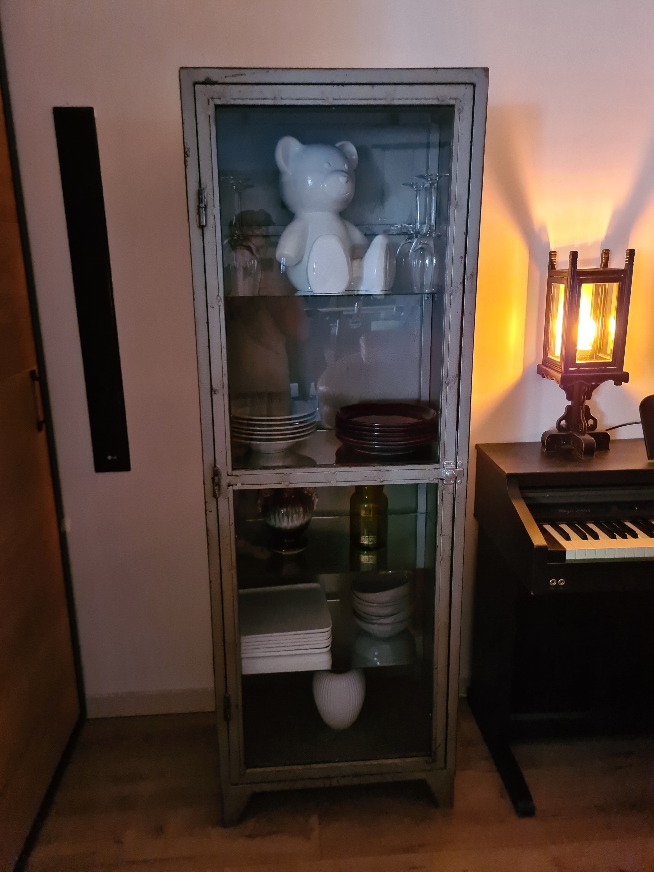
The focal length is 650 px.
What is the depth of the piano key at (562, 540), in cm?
160.6
